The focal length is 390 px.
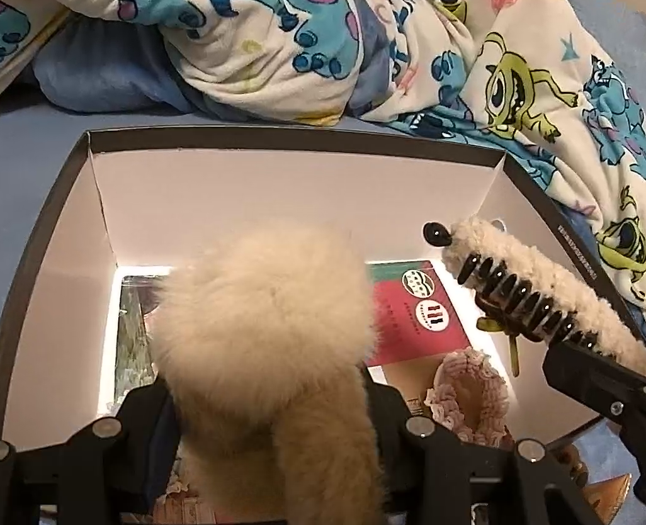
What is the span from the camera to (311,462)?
0.235ft

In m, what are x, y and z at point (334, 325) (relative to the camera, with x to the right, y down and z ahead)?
(0.003, 0.014, 0.088)

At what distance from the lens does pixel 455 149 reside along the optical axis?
268mm

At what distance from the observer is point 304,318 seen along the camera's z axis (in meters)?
0.09

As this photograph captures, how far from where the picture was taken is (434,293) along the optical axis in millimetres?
318

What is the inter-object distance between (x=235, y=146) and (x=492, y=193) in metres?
0.21

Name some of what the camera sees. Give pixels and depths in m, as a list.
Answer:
- fluffy beige clip [274,354]: 0.081 m
- open box [293,184]: 0.256 m

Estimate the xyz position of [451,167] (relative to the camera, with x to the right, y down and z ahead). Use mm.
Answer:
(99, -70, 278)

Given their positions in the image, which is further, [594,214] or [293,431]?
[594,214]

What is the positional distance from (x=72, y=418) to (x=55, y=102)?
0.47m

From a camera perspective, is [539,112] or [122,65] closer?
[122,65]

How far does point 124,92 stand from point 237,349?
46.0cm

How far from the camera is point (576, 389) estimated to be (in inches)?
4.70

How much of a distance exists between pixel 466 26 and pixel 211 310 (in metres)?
0.67

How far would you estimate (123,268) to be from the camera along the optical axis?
267mm

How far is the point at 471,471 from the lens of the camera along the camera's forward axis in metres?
0.07

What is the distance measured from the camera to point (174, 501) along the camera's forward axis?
167 mm

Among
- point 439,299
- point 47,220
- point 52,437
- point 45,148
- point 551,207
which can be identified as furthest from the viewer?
point 45,148
